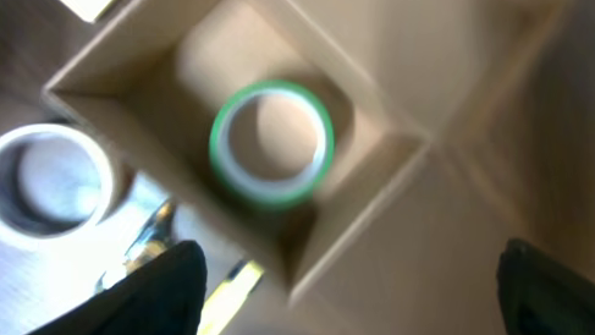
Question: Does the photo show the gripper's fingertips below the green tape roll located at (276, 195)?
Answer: Yes.

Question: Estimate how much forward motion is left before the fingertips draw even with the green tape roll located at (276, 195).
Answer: Approximately 187 mm.

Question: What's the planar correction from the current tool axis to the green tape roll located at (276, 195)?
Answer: Aligning the claw with the green tape roll located at (276, 195) in the end effector's frame takes 57 mm left and 106 mm down.

